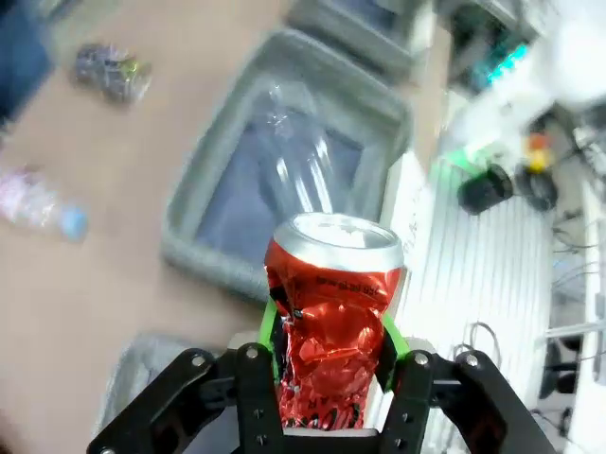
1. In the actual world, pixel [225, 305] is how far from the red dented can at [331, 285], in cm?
Approximately 27.9 cm.
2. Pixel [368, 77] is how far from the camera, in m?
About 0.401 m from the camera.
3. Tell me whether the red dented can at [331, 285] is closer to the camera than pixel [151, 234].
yes
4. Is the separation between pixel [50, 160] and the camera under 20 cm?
no
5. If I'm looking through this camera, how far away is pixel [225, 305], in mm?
372 mm from the camera.
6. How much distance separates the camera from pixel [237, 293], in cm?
Pixel [237, 293] sits about 37.9 cm away.
